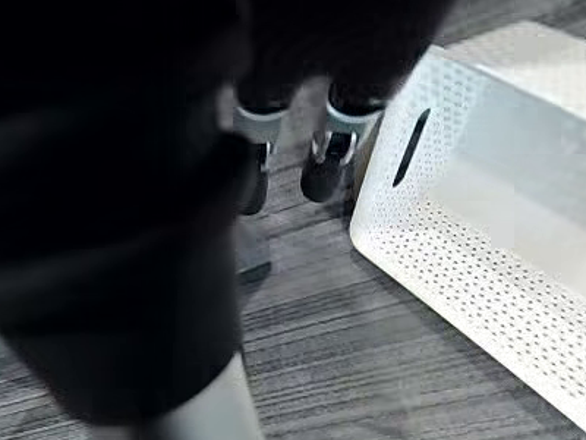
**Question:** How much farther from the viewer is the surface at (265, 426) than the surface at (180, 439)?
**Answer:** 20.4 inches

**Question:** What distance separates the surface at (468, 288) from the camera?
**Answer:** 22.5 inches

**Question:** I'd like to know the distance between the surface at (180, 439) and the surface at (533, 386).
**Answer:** 22.2 inches

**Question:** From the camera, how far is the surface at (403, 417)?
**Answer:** 21.9 inches

